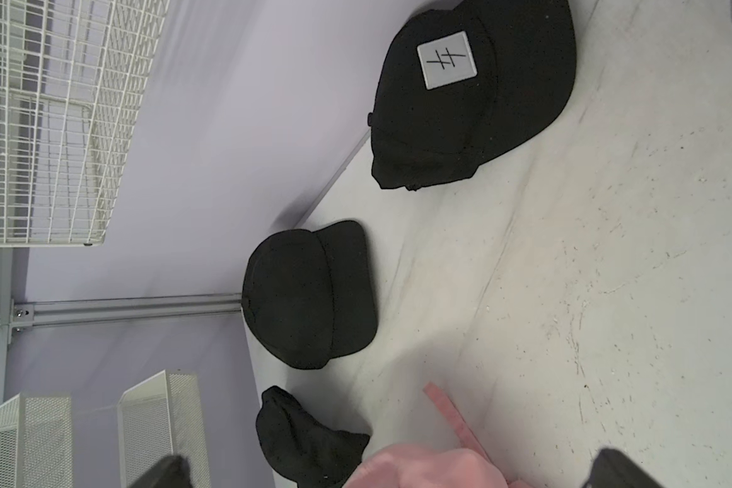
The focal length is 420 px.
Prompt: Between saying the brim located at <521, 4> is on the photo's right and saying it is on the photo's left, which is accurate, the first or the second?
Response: the first

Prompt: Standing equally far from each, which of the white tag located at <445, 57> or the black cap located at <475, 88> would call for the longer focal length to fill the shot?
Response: the white tag

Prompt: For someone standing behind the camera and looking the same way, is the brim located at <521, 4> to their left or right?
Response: right

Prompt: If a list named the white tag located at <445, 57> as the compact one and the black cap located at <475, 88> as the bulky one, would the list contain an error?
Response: no

